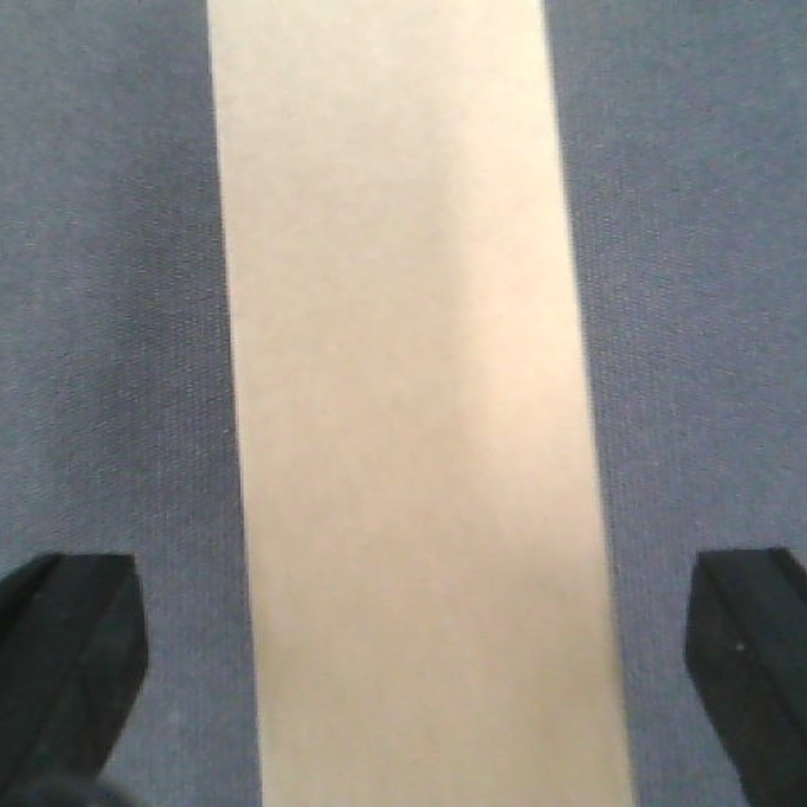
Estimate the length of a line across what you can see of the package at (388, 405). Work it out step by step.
Physical span ≈ 5.1 cm
Edge pixels: (238, 416), (587, 392)
Span in the image = √((587 − 238)² + (416 − 392)²) = 350 px
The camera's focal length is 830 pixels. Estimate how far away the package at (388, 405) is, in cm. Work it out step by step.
Depth = focal length × physical span ÷ span in the image = 830 × 5.1 ÷ 350 = 12.1 cm
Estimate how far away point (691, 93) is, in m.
0.278
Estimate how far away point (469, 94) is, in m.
0.130
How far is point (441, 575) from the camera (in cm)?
11.6
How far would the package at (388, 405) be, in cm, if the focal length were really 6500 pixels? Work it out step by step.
Depth = focal length × physical span ÷ span in the image = 6500 × 5.1 ÷ 350 = 94.7 cm
